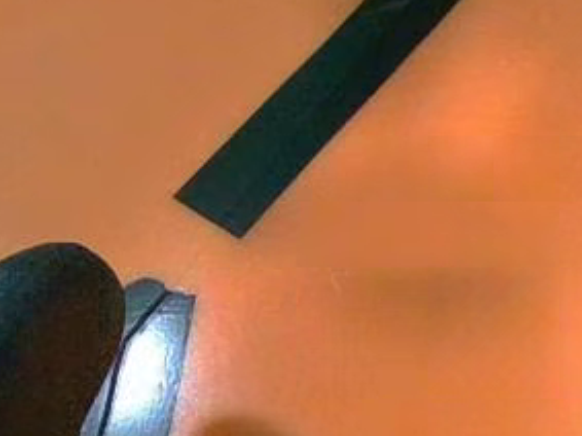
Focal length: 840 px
Input: camera to the spot at pixel <303, 400> distance pls
Output: Approx. 11.9cm
Input: Is the spot at pixel <369, 177> less than 30cm out from the lens? Return a boolean.
Output: True
Input: Which is closer to the camera if you compare the spot at pixel <107, 424> and the spot at pixel <56, 346>?
Output: The spot at pixel <56, 346>
